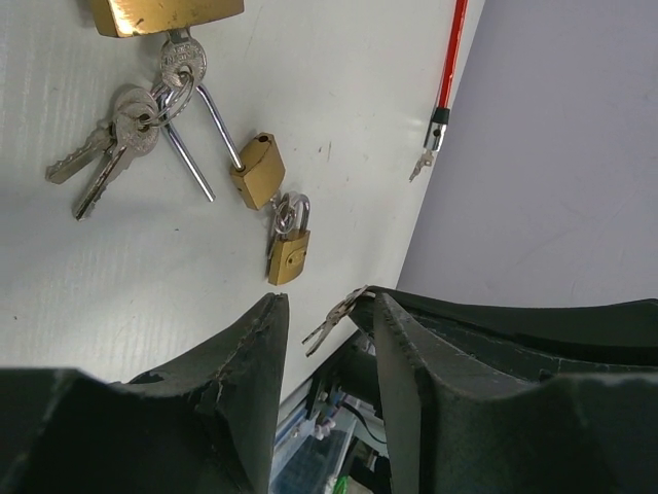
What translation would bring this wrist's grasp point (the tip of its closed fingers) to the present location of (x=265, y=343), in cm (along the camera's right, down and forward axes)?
(-1.7, 0.6, -4.5)

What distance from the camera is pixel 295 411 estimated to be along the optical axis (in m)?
0.444

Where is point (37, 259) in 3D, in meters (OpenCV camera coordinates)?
(-0.089, 0.003, 0.121)

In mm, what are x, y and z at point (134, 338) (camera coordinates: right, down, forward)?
(-83, 37, 170)

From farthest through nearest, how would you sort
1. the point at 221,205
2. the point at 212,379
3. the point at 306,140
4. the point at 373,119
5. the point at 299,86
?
the point at 373,119, the point at 306,140, the point at 299,86, the point at 221,205, the point at 212,379

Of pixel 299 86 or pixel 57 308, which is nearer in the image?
pixel 57 308

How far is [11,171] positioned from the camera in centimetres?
10.7

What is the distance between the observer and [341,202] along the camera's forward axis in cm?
35.1

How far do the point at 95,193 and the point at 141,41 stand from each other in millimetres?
51

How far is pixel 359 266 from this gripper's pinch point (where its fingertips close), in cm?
32.7

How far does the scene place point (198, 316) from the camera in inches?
8.23

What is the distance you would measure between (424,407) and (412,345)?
0.091ft

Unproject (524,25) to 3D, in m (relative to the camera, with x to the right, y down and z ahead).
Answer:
(0.334, -0.386, 0.682)

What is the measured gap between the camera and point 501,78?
0.706 m

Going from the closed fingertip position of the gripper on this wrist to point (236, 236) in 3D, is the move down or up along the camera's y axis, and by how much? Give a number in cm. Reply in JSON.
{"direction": "up", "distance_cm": 2.6}

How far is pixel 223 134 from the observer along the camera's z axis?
0.172 metres

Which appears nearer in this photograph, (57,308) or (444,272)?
(57,308)

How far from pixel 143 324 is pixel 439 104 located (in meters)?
0.517

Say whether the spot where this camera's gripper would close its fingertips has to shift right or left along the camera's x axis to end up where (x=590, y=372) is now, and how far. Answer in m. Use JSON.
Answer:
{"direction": "right", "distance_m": 0.098}

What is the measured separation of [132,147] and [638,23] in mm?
807

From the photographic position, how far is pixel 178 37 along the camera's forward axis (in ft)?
0.426

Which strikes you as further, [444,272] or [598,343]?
[444,272]

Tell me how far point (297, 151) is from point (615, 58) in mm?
671

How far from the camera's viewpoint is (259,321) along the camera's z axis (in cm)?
10.9

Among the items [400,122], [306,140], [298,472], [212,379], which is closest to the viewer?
[212,379]

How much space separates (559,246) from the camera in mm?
710

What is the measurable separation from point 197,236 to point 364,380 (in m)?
0.395
